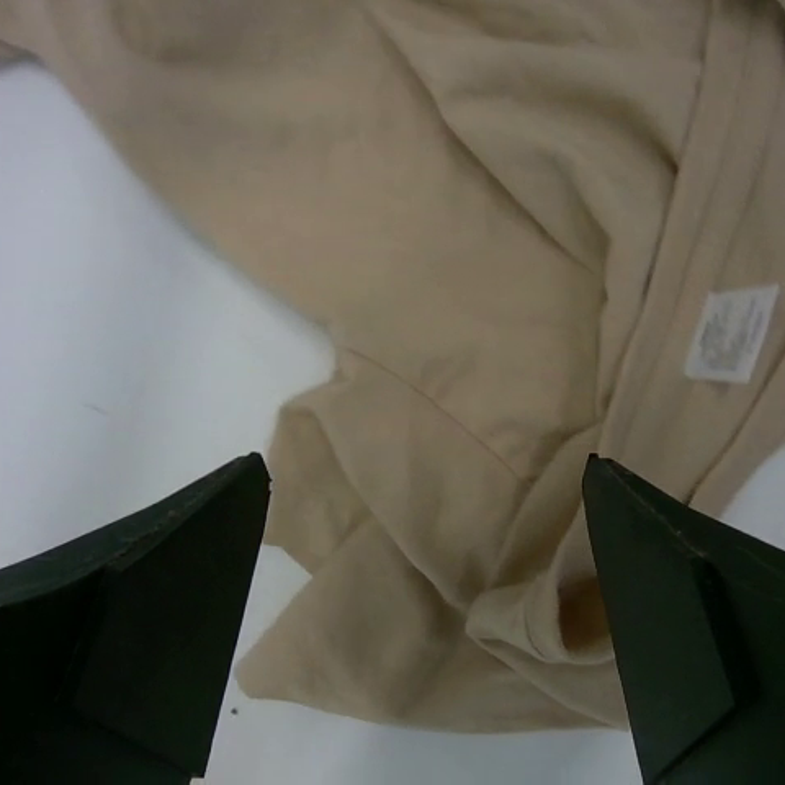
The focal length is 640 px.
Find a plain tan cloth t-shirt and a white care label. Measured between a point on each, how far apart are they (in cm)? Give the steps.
Plain tan cloth t-shirt: pixel (506, 195), depth: about 23.3 cm
White care label: pixel (735, 319), depth: about 22.2 cm
Difference across the image: about 9.1 cm
Depth difference = 23.3 - 22.2 = 1.1 cm
Straight-line distance = sqrt(difference across the image^2 + depth difference^2) = sqrt(9.1^2 + 1.1^2) = 9.2 cm
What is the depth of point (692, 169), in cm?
21.1
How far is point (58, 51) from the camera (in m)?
0.243
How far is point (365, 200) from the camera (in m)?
0.242
